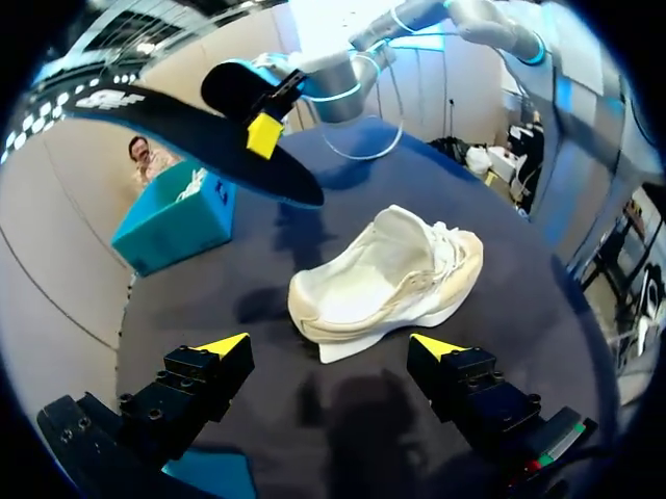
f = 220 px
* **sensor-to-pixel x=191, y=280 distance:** 15.3 inches
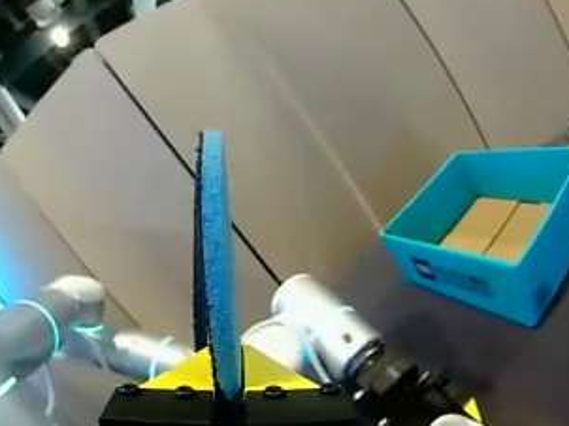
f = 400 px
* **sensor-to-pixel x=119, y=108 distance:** 60.7 inches
